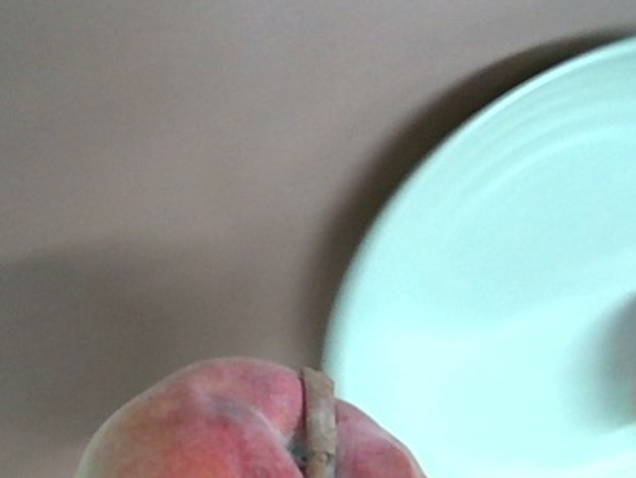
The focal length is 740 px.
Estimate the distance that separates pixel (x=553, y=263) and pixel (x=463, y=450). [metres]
0.092 m
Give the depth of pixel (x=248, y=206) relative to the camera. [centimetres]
26.2 cm
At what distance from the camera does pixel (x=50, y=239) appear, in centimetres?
25.6 cm
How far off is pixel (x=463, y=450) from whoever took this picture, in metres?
0.316 m
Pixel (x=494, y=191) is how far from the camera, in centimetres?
27.0 cm
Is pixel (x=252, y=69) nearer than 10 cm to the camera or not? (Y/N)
N
